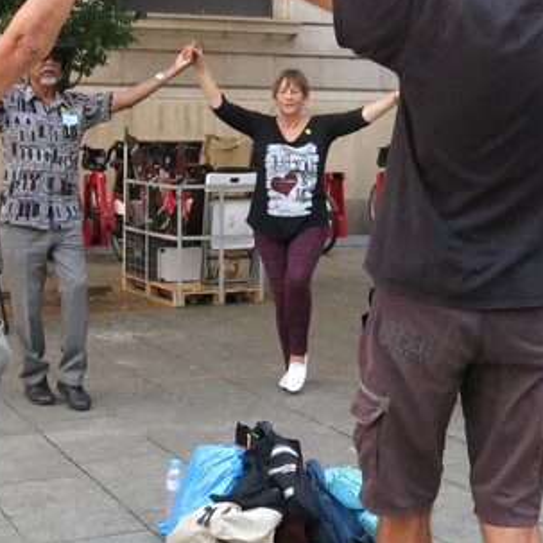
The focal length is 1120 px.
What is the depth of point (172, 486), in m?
4.365
